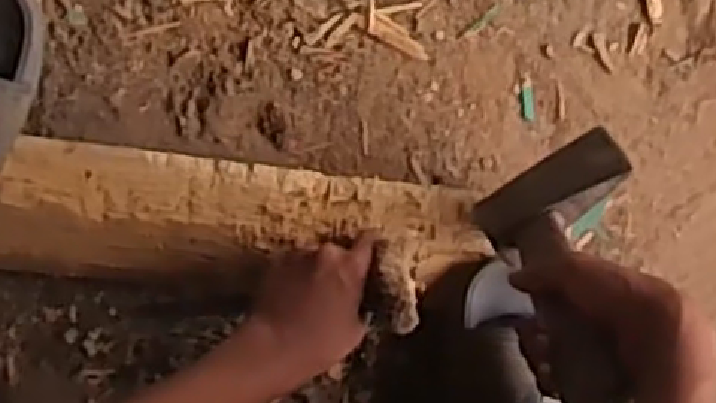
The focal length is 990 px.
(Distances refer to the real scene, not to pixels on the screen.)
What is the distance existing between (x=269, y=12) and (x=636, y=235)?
351mm

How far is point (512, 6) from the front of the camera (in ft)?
2.686

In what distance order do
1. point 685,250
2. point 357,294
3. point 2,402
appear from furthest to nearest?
1. point 685,250
2. point 2,402
3. point 357,294

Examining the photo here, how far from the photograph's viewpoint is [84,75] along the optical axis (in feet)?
2.491

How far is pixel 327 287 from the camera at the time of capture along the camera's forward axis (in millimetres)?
650

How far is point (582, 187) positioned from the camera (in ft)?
2.224

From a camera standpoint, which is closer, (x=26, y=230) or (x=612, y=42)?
(x=26, y=230)

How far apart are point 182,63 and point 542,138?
0.969 feet

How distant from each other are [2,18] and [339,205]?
0.861 ft

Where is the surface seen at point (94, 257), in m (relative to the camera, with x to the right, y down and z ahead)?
(-0.192, 0.041, 0.725)

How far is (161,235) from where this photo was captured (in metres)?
0.716

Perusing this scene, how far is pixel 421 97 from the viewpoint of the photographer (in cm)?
79.6

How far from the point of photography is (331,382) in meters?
0.757

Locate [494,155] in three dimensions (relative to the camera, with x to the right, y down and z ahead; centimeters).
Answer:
(11.1, -3.7, 80.0)

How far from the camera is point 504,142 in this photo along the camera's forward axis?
2.635 ft

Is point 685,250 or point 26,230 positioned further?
point 685,250

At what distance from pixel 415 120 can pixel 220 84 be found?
157 millimetres

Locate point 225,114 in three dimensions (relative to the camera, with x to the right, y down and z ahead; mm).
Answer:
(-102, -68, 768)

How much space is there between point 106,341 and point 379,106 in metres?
0.277

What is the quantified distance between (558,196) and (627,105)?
0.183m

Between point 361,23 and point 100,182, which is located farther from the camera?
point 361,23

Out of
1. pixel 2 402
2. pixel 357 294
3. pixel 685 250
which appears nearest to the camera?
pixel 357 294

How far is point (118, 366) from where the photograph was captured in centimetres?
73.5
